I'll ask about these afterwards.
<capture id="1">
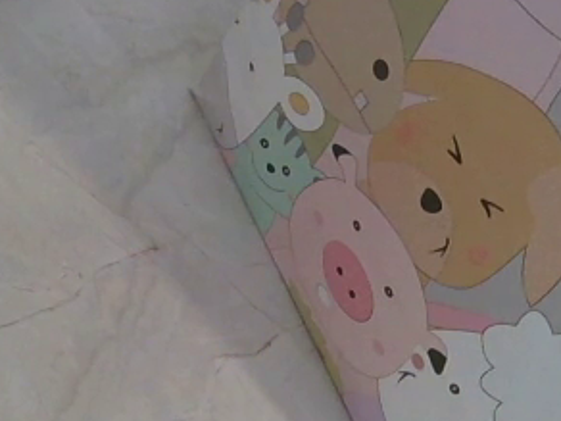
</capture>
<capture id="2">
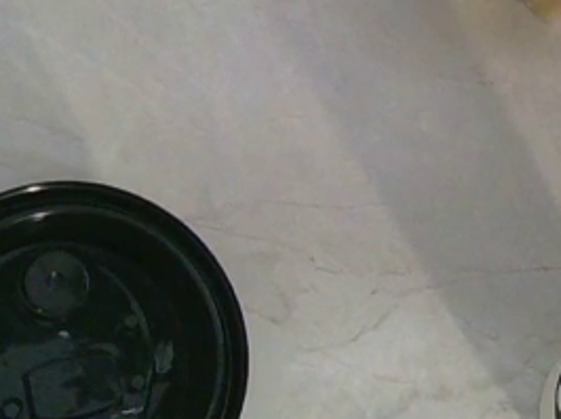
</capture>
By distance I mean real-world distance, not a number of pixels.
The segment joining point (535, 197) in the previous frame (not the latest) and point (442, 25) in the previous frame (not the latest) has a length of 4.9 cm.
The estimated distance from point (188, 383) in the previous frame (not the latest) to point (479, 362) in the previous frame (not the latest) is 9.3 cm.
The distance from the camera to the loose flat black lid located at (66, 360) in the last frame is 22.3 cm.
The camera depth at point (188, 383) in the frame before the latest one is 25.3 cm.
